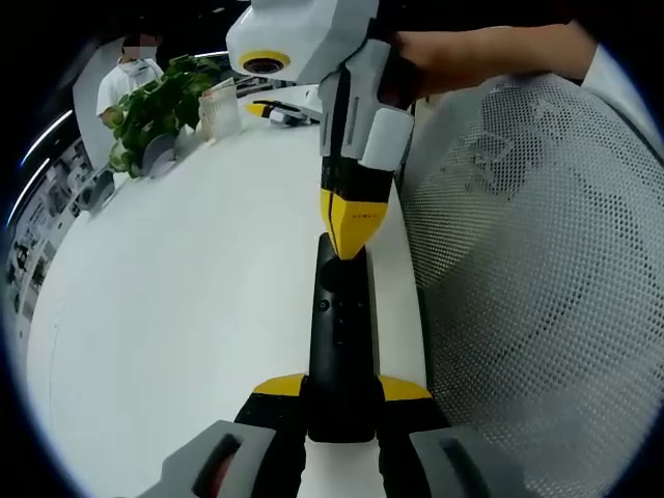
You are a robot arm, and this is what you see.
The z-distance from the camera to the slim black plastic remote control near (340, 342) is 12.0 centimetres.
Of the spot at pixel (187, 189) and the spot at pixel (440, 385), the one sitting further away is the spot at pixel (187, 189).
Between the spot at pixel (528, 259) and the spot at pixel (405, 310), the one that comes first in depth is the spot at pixel (528, 259).
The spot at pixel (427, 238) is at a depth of 17.7 centimetres.
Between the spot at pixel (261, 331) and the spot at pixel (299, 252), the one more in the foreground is the spot at pixel (261, 331).
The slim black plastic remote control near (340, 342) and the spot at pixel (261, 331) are 6.0 centimetres apart.
